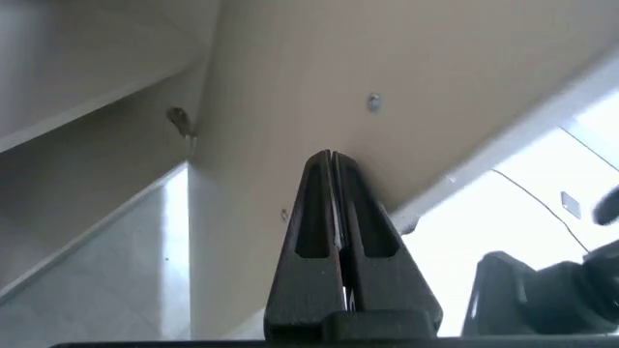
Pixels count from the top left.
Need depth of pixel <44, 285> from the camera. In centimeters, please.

Roughly 55.6 centimeters.

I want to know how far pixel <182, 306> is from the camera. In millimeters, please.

Roughly 642 millimeters.

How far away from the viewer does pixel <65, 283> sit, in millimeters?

Roughly 570 millimeters.

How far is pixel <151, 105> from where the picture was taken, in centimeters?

Roughly 58.4 centimeters.

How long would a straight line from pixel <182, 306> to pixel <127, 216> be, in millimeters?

Roughly 226 millimeters.

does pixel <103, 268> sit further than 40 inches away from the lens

No.

